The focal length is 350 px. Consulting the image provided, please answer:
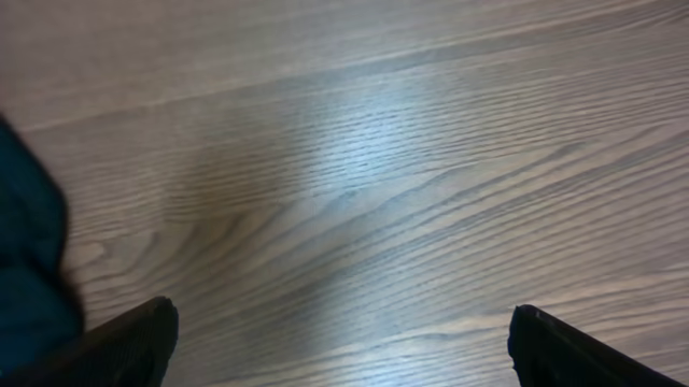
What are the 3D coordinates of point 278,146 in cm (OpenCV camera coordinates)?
(-5.0, -3.5, 25.8)

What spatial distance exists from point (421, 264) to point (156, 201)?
0.668ft

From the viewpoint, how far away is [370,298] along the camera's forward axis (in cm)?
27.2

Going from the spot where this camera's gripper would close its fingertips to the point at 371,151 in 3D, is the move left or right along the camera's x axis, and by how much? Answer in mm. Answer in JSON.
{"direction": "right", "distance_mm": 21}

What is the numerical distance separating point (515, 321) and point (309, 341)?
0.206m

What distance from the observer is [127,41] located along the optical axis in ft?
0.800

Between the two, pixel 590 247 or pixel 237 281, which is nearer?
pixel 237 281

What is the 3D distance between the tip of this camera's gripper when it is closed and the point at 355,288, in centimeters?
18.0

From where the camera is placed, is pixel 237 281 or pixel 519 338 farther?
pixel 237 281

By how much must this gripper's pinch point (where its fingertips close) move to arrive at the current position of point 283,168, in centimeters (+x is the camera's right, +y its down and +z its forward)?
(-4.5, -5.3, 16.4)

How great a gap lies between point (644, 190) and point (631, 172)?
2.0cm

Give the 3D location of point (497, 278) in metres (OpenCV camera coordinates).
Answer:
(0.123, 0.068, 0.281)

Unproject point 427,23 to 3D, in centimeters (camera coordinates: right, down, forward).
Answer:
(6.2, -13.0, 26.2)

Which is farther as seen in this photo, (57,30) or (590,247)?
(590,247)

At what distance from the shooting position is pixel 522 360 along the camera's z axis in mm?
89

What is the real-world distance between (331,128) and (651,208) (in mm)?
275

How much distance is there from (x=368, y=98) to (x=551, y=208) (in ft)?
0.564

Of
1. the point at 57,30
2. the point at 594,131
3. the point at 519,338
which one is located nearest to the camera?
the point at 519,338

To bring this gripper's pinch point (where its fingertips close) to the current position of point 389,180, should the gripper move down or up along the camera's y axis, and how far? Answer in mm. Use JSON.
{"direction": "up", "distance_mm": 45}

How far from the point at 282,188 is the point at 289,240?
3.9 centimetres

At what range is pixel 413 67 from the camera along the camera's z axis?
263 mm

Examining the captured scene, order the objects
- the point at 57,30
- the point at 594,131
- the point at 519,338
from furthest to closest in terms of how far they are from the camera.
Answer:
the point at 594,131, the point at 57,30, the point at 519,338

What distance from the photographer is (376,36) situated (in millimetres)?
259

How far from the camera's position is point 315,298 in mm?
268

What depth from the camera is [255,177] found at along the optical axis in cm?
25.8

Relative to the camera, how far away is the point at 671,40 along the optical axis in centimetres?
28.1

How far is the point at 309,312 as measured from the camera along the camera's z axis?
0.879 ft
